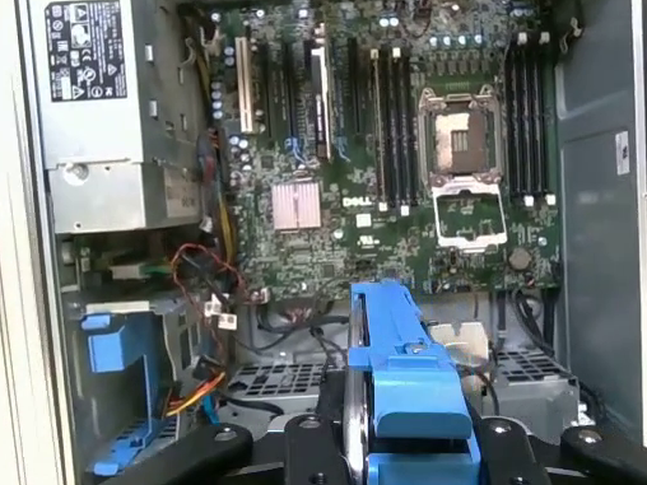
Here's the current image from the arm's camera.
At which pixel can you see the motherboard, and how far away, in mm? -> x=375, y=144, 466mm
